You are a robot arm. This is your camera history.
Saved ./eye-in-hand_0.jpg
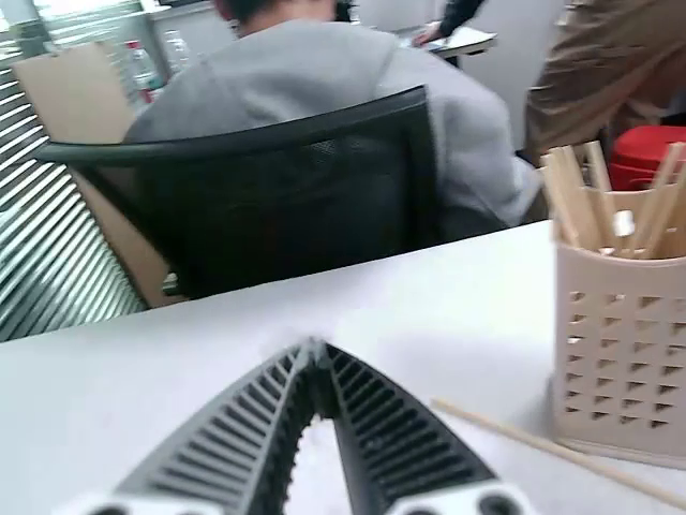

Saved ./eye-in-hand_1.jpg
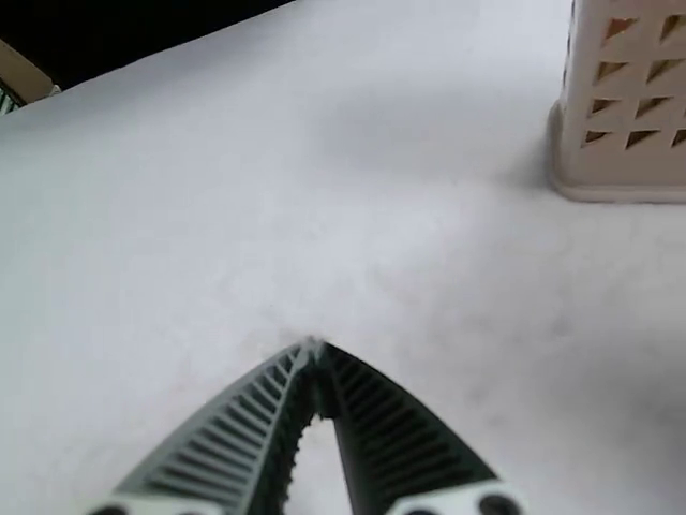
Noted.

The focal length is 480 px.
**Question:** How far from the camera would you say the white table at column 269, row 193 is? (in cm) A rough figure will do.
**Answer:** 27

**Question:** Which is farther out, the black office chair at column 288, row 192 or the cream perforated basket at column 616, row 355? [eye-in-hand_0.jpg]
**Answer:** black office chair

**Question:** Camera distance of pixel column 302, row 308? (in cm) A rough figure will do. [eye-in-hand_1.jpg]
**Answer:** 22

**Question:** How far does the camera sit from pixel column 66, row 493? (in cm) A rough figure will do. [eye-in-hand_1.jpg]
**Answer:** 20

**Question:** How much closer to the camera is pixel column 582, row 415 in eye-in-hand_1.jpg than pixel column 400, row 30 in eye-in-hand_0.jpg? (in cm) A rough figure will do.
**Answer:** 183

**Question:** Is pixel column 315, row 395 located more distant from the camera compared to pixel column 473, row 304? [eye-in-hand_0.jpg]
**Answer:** nope

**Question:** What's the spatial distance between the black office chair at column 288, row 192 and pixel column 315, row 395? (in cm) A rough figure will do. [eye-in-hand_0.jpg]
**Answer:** 48

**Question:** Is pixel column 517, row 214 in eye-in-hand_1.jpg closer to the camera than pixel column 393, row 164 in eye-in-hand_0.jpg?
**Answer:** yep

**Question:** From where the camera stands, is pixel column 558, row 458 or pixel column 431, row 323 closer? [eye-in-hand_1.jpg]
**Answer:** pixel column 558, row 458

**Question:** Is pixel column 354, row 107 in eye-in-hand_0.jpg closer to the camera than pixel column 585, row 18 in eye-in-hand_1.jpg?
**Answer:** nope

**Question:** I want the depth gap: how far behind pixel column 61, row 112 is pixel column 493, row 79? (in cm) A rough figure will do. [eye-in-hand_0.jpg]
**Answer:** 107

